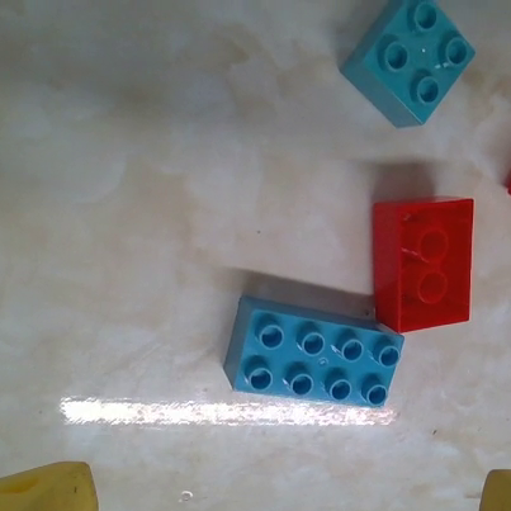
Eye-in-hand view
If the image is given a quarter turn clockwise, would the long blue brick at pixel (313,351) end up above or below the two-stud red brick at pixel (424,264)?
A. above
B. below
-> A
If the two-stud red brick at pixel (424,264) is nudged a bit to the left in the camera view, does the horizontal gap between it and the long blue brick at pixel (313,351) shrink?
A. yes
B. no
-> A
